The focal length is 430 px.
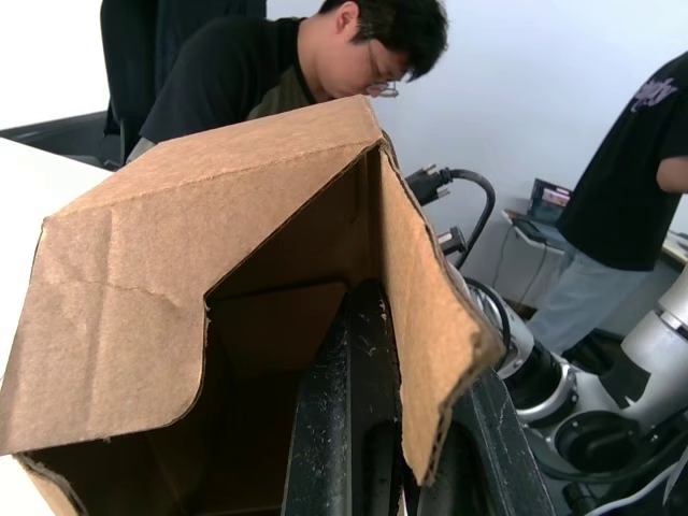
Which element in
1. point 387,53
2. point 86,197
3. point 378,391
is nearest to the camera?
point 378,391

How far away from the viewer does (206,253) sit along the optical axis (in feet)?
0.230

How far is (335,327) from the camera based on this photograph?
0.237ft

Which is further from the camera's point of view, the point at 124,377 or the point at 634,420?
the point at 634,420

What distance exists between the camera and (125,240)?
2.93 inches

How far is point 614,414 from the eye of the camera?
340 mm

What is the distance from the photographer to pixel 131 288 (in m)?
0.070

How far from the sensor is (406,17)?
839 millimetres

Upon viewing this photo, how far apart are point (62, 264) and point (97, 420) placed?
0.098 ft

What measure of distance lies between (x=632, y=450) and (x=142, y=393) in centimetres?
40.4

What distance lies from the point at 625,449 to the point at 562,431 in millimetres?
48

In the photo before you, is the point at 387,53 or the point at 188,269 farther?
the point at 387,53

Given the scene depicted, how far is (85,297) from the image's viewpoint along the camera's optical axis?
71 mm

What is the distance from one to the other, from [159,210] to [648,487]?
42.7 centimetres

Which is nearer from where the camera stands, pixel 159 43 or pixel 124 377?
pixel 124 377

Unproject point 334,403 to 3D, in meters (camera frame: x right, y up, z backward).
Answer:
(-0.002, -0.021, -0.060)

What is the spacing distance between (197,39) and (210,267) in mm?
896

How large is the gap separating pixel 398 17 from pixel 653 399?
786mm

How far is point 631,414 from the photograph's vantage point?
1.114 feet

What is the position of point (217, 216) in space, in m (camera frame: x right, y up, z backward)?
(-0.022, 0.006, -0.073)

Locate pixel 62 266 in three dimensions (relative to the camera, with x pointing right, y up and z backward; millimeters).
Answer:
(-51, -2, -75)

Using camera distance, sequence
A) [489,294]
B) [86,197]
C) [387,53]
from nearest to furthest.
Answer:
[86,197], [489,294], [387,53]

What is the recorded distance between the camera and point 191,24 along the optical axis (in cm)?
92.8
